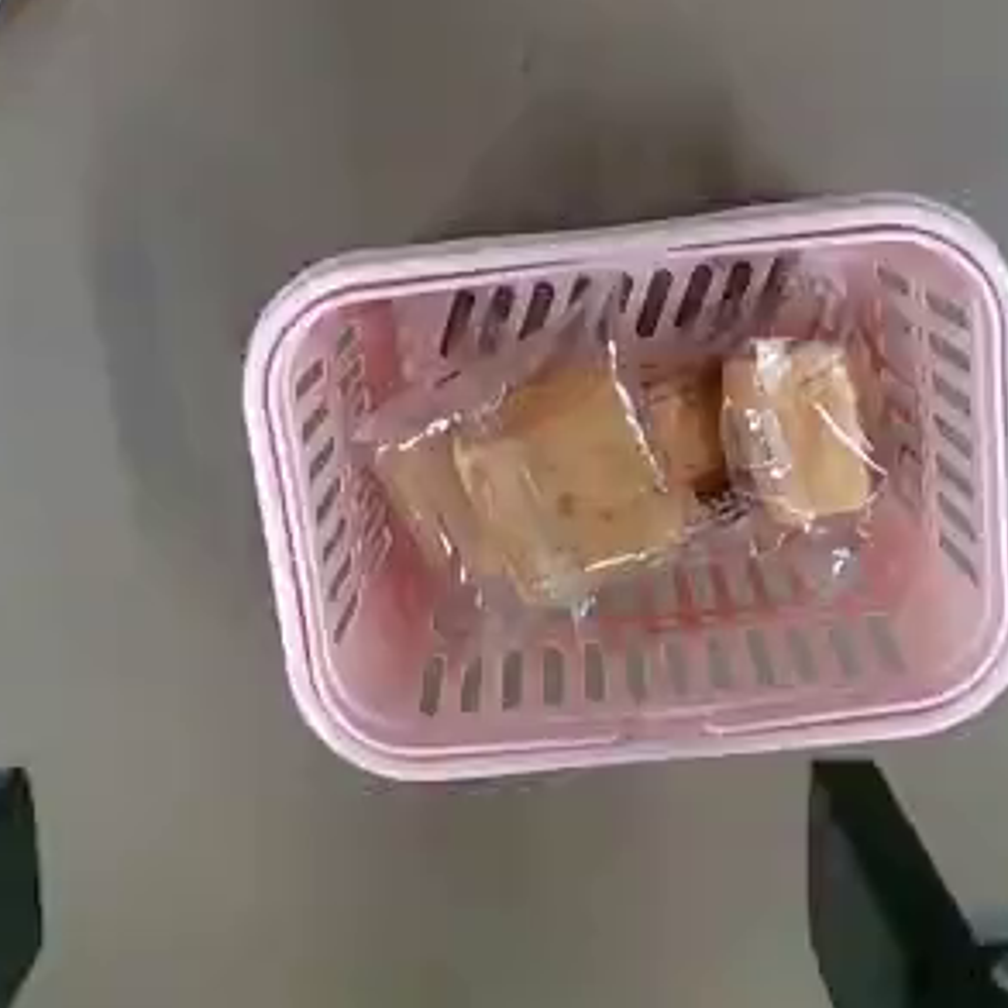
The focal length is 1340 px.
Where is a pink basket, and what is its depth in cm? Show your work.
Position in the image: (734, 658)
Endpoints: (620, 230), (678, 753)
Size in the image = √((678 − 620)² + (753 − 230)²) = 526 px
Physical size ≈ 18.7 cm
Depth = focal length × physical size / size in the image = 1340 × 18.7 / 526 = 47.6 cm
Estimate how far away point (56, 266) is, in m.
0.624
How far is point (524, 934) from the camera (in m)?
0.683
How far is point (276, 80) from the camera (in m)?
0.602
